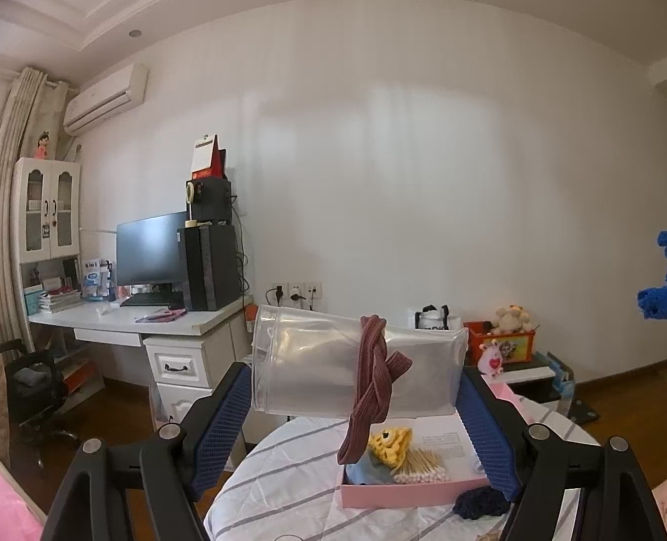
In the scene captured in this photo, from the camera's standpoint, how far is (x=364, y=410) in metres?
0.100

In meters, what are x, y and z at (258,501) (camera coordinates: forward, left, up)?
(0.327, 0.109, -0.308)

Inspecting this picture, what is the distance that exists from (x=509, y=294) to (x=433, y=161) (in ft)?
2.968

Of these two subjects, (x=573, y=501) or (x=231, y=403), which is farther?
(x=573, y=501)

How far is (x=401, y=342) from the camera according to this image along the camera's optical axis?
0.109m

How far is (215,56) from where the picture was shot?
1678 mm

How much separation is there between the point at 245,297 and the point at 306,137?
0.988 meters

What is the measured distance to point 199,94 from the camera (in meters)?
1.726

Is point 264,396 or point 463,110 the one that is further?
point 463,110

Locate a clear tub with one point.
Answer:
[352,366]

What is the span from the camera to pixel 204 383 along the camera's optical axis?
51.08 inches

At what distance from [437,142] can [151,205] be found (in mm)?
1878

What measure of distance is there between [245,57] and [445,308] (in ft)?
6.571

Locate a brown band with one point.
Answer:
(371, 387)

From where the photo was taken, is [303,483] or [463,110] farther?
[463,110]

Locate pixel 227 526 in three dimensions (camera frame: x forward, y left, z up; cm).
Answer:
(27.2, 14.1, -31.4)

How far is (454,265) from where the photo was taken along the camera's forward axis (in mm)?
1667

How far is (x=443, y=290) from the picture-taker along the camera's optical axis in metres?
1.692

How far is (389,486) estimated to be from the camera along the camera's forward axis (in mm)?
316
